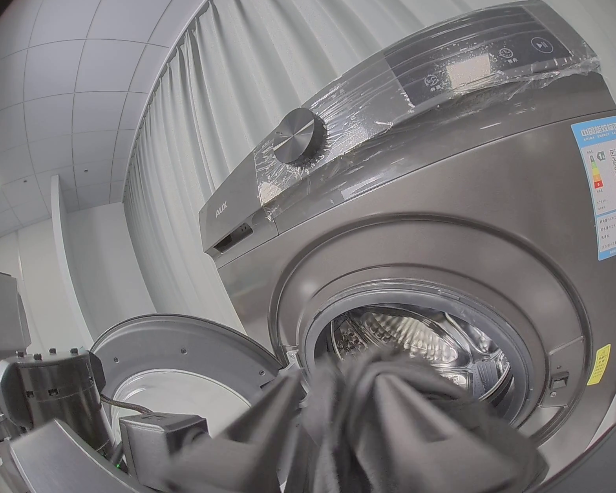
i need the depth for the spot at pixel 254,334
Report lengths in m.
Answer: Approximately 0.379 metres.
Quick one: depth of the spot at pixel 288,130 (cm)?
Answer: It's roughly 20.0 centimetres from the lens.
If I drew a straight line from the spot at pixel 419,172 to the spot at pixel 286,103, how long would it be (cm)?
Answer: About 90.6 centimetres.
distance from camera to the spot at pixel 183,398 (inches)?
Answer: 10.1 inches or so.
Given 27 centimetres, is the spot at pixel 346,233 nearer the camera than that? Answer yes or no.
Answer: yes
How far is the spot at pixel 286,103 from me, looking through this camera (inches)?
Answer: It's roughly 32.2 inches from the lens.
